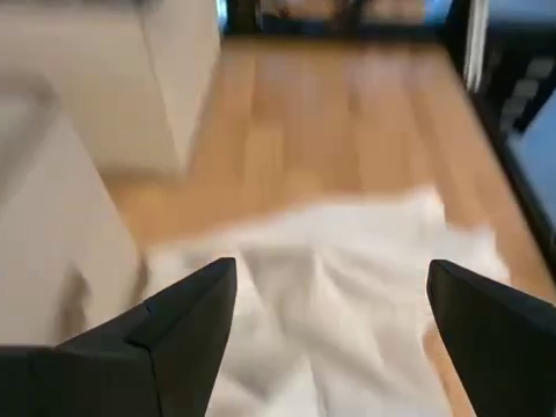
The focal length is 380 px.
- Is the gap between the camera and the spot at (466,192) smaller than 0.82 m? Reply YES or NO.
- YES
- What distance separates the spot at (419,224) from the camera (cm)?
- ~39.1 cm
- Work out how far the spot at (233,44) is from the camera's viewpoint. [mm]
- ~673 mm
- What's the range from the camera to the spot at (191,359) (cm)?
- ~7.5 cm
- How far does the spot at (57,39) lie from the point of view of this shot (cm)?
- ~34.4 cm
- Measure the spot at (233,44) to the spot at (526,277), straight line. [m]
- ~0.579 m
